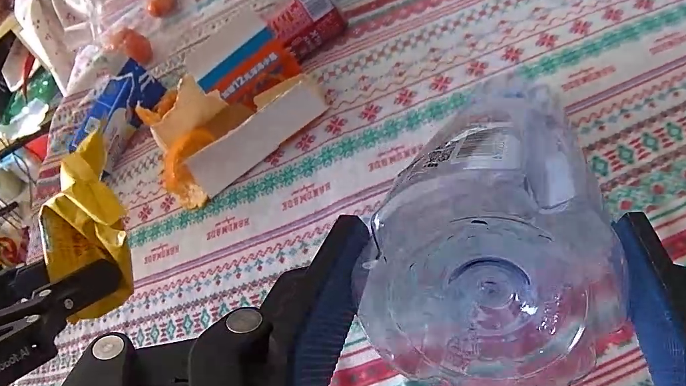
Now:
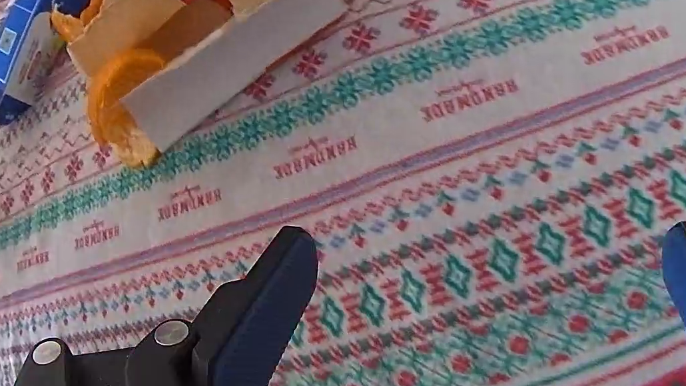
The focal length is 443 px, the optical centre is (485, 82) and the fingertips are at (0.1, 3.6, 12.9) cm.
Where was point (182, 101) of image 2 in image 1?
[225, 164]
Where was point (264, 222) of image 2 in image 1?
[274, 234]
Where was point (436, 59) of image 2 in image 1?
[379, 135]
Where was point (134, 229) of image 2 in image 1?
[190, 246]
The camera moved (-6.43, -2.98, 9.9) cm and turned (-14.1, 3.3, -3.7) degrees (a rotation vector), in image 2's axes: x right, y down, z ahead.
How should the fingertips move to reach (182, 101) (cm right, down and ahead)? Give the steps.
Match in image 1: (225, 164)
Lens distortion: too large to triangulate
Depth ~ 16.8 cm
Right of the camera ~ -13.9 cm
Down from the camera ~ 0.8 cm
From the fingertips = (right, down, depth) - fingertips = (-13.9, 0.8, 16.8) - (0.1, 3.6, 12.9) = (-14.0, -2.8, 3.9) cm
Between the fingers? no
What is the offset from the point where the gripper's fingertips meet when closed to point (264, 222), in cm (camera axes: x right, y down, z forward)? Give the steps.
Match in image 1: (274, 234)
Lens distortion: too large to triangulate
Depth ~ 15.4 cm
Right of the camera ~ -8.8 cm
Down from the camera ~ 5.5 cm
From the fingertips = (right, down, depth) - fingertips = (-8.8, 5.5, 15.4) - (0.1, 3.6, 12.9) = (-8.9, 1.9, 2.5) cm
Between the fingers? no
